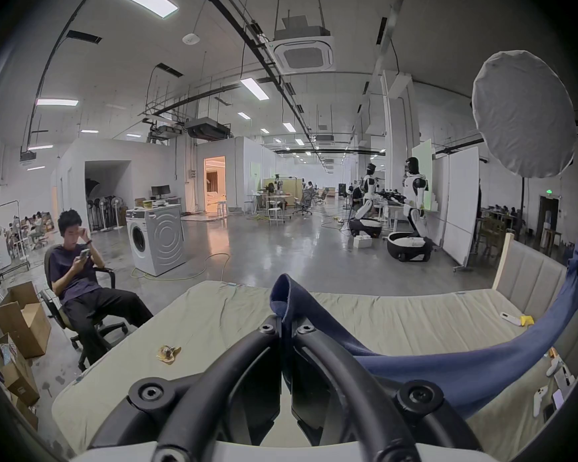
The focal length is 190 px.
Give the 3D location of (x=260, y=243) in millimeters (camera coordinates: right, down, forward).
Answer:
(-551, 231, 3574)

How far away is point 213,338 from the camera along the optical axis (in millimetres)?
624

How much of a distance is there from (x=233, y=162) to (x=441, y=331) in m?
7.299

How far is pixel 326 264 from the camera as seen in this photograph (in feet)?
8.552

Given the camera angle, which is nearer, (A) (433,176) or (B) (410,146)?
(A) (433,176)

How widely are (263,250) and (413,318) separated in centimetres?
268.3

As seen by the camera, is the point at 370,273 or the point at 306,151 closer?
the point at 370,273

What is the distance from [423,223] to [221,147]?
7.005 meters

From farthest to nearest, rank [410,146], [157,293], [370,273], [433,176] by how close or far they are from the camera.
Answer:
[410,146] → [433,176] → [370,273] → [157,293]

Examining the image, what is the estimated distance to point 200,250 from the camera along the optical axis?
10.175ft

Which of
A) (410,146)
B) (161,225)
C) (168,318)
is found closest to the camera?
(168,318)

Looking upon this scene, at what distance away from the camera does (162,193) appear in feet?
20.004

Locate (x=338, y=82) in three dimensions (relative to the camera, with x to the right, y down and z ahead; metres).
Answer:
(1.697, -5.098, 5.069)

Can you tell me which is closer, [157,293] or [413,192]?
[157,293]

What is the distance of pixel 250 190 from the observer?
691.4cm

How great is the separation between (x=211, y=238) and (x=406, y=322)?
3886mm

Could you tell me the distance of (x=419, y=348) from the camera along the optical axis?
51.8 centimetres

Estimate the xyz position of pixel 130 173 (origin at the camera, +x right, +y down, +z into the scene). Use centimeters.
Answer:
(-562.0, -209.7, 499.3)

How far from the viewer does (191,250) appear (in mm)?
3056

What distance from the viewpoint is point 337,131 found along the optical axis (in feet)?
24.832

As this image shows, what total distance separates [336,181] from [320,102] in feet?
10.552

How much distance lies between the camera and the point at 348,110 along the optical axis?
6.367 meters

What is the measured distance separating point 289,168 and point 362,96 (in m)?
4.064
